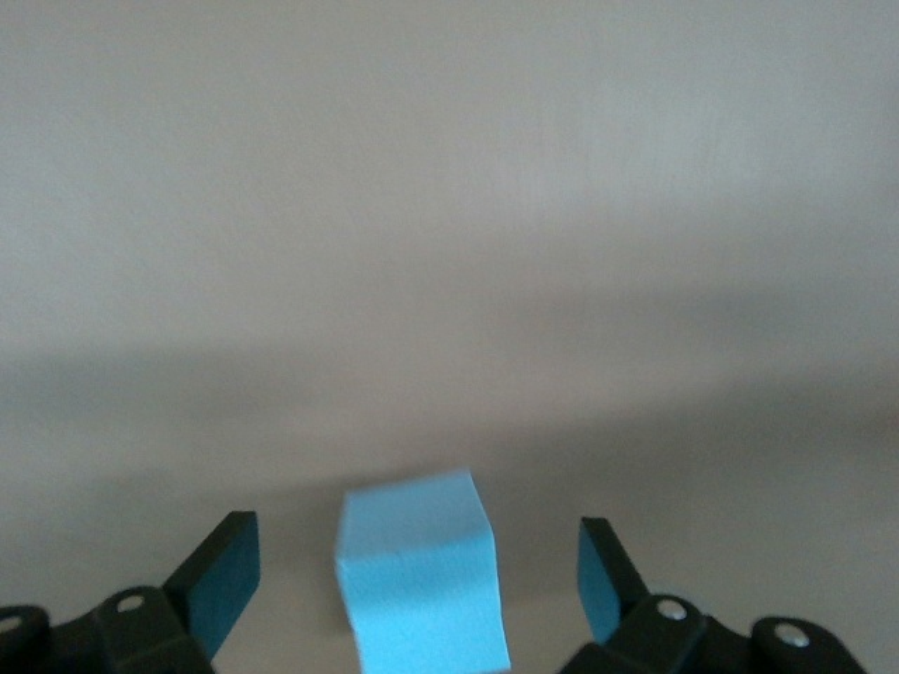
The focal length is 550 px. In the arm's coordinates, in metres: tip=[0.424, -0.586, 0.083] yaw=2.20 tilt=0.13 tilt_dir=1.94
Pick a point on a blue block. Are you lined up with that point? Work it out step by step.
Blue block: at (419, 576)
Where the gripper would land: (409, 468)
Error right in the image ≈ 0.000 m
Error up in the image ≈ -0.021 m
Image right, in the arm's axes = (cos(yaw), sin(yaw)) = (cos(2.20), sin(2.20)) = (-0.589, 0.808)
Image up, in the arm's axes = (-sin(yaw), cos(yaw)) = (-0.808, -0.589)
Move = error right × image right + error up × image up = 0.000 × (-0.589, 0.808) + (-0.021) × (-0.808, -0.589) = (0.017, 0.012) m
Target = tip + move = (0.424, -0.586) + (0.017, 0.012) = (0.441, -0.574) m
Length of the move = √(0.017² + 0.012²) = 0.021 m
Lined up (within 0.02 m)? 0.021 ≥ 0.02, so no
